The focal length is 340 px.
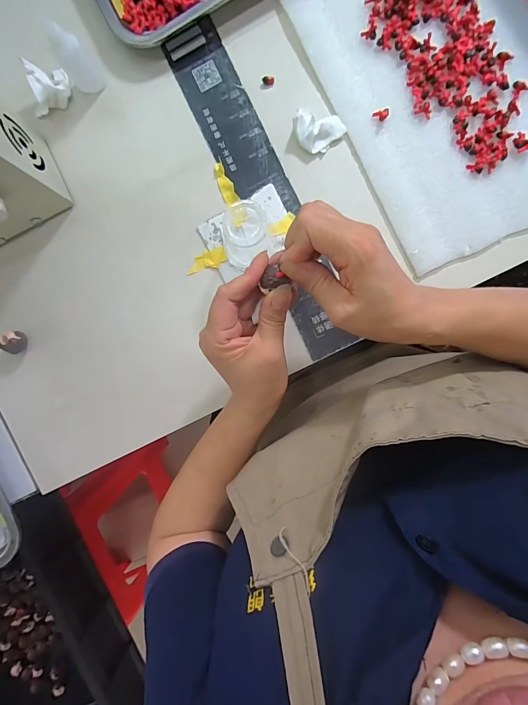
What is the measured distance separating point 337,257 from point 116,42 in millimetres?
356

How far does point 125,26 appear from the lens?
1.127 ft

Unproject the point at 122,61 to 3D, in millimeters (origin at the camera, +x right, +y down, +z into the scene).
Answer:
(-150, -308, 358)

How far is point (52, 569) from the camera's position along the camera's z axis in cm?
60.7

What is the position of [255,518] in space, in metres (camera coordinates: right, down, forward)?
(-0.006, 0.124, 0.253)

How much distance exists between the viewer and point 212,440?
31.0 centimetres

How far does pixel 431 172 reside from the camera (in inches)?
13.16

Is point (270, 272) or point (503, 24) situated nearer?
point (270, 272)

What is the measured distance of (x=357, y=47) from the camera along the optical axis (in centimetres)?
33.6

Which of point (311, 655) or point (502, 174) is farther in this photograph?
point (502, 174)

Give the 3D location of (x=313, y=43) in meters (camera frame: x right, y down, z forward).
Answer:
(0.050, -0.310, 0.339)

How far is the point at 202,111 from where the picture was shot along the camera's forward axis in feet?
1.167

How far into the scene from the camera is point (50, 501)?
0.617 m

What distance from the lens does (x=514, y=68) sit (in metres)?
0.323

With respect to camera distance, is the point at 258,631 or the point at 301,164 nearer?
the point at 258,631

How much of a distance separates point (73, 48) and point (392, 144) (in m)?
0.319

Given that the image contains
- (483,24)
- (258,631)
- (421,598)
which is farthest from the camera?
(483,24)

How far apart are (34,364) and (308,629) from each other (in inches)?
14.67

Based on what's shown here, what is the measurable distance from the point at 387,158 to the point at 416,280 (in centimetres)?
12.5

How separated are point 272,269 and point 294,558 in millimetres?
193

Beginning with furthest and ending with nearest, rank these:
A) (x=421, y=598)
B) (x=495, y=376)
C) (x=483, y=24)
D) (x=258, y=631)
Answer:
(x=483, y=24), (x=495, y=376), (x=258, y=631), (x=421, y=598)

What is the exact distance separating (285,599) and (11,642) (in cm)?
87.0

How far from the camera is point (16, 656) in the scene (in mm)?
711
